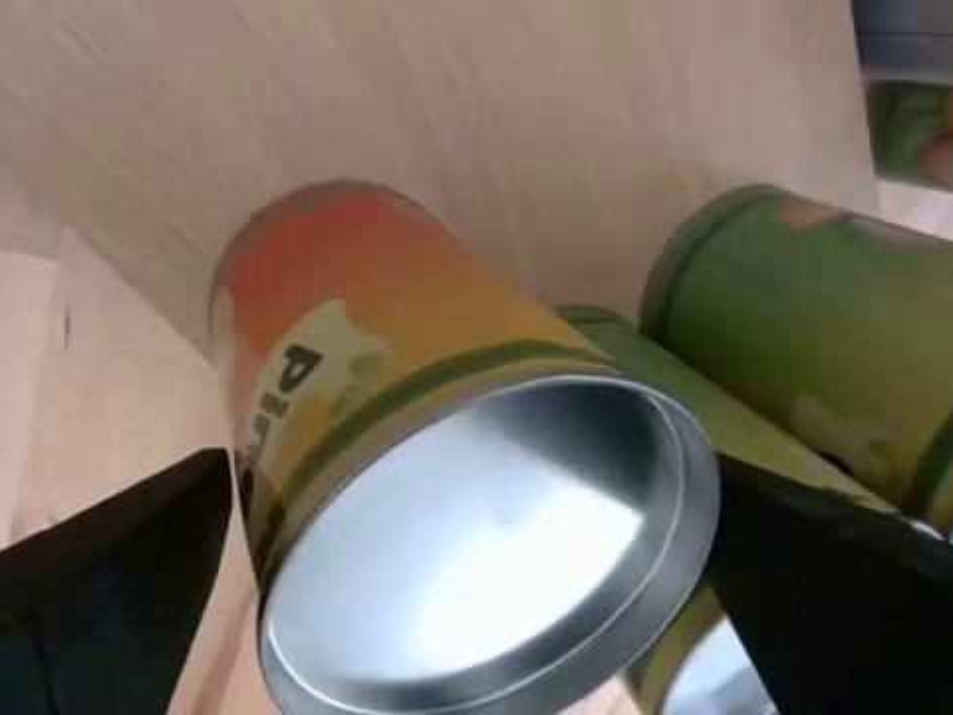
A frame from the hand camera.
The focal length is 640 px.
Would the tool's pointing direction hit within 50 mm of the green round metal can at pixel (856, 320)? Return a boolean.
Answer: false
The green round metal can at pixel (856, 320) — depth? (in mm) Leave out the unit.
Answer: 145
